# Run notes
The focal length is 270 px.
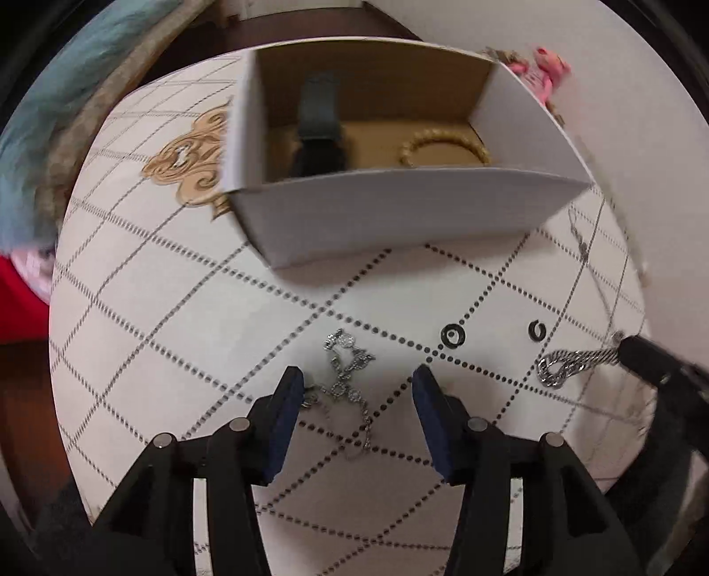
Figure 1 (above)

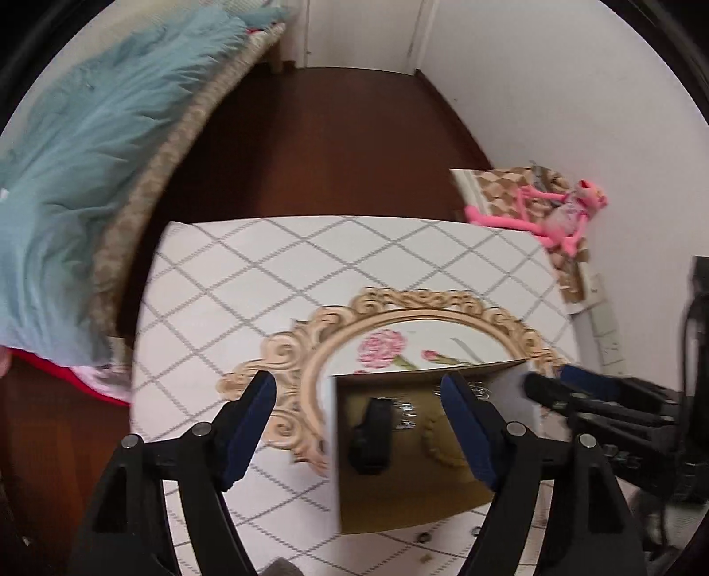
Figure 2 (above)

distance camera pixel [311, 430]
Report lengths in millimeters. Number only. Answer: 228
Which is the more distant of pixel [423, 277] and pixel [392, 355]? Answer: pixel [423, 277]
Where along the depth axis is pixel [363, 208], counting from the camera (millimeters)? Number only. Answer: 924
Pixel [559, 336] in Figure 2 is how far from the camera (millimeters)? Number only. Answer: 298
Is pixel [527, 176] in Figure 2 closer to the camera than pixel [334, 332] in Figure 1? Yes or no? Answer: No
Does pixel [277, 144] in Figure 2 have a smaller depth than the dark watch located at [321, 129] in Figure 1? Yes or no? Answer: No
